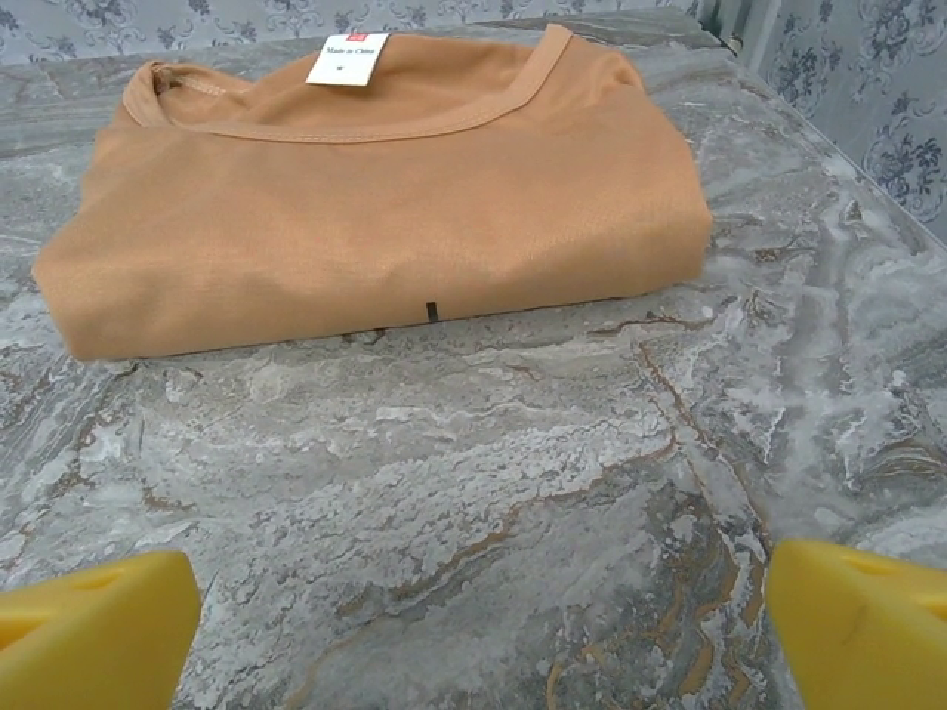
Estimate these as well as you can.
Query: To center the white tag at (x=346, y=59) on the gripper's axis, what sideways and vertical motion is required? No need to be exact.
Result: Left 5 cm, up 8 cm.
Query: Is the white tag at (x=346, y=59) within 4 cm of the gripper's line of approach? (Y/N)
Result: N.
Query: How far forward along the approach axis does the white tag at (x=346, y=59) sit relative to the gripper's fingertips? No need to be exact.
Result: Approx. 18 cm.
